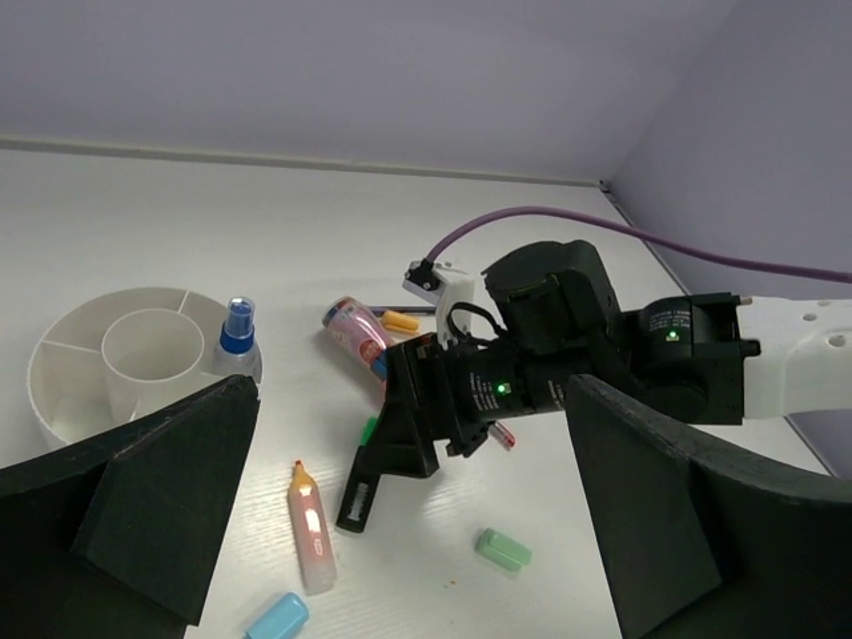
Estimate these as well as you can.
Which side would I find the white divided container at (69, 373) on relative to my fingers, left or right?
Looks like left.
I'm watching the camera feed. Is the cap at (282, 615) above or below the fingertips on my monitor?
In the picture, the cap at (282, 615) is below the fingertips.
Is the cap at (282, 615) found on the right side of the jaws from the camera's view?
No.
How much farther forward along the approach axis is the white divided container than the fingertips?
Close to 125 mm.
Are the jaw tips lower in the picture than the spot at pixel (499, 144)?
Yes.
